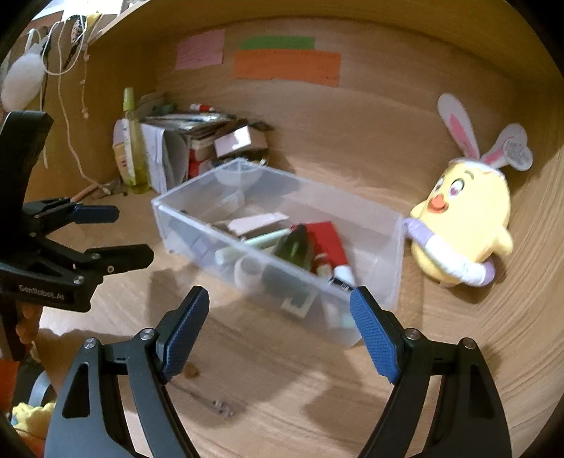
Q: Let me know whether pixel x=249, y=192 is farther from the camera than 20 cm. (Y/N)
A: Y
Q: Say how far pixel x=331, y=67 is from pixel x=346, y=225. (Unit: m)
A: 0.263 m
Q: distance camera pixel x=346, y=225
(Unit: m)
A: 0.293 m
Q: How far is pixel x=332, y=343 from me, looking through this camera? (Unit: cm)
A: 18.7 cm
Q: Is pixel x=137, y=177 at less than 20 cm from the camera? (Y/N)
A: N
